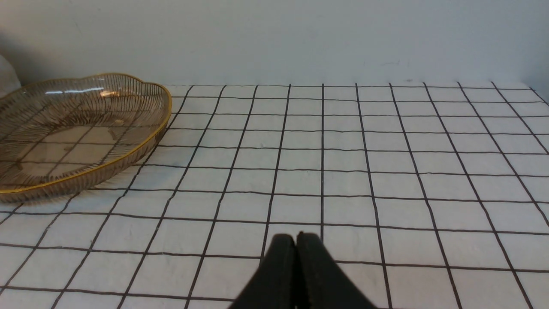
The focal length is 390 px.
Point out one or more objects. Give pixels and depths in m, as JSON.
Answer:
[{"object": "plate", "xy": [64, 129], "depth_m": 0.480}]

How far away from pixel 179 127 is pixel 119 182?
113 mm

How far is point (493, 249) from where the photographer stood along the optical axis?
12.11 inches

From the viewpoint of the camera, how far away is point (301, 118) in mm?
482

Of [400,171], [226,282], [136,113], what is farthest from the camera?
[136,113]

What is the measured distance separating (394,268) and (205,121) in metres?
0.298

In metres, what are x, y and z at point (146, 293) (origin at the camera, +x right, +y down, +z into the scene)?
(-0.100, 0.096, 0.285)

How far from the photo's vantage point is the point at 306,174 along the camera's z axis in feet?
1.264

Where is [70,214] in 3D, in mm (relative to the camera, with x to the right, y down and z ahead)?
(-194, 49, 357)

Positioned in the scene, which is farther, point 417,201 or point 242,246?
point 417,201

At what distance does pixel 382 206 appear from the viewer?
0.347 meters

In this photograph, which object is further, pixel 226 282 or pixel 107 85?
pixel 107 85

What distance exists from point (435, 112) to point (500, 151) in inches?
3.72

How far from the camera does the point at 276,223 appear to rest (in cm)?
33.6

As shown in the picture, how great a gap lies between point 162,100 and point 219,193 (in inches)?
6.56

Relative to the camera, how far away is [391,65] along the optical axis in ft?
1.833

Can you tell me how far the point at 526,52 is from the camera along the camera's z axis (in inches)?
21.19

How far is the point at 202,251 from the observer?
12.30 inches
